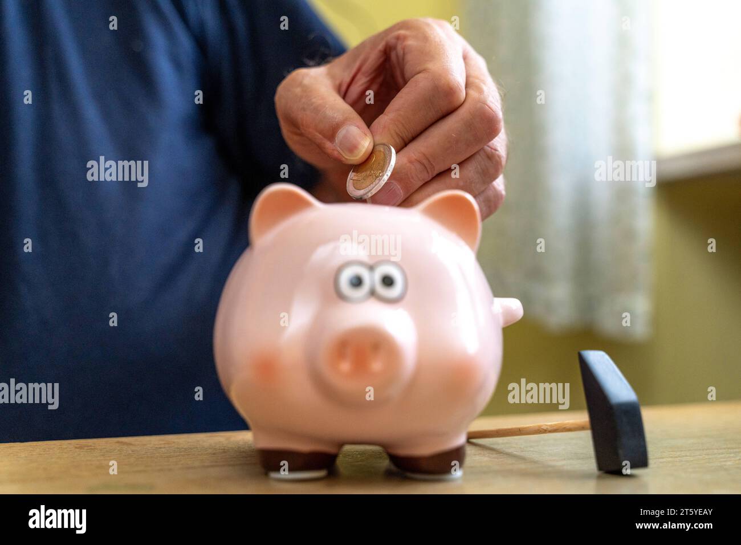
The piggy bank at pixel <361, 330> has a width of 0.104 metres.
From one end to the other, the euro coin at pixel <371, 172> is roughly 0.027 metres.
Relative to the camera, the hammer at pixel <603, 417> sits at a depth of 0.381 metres.
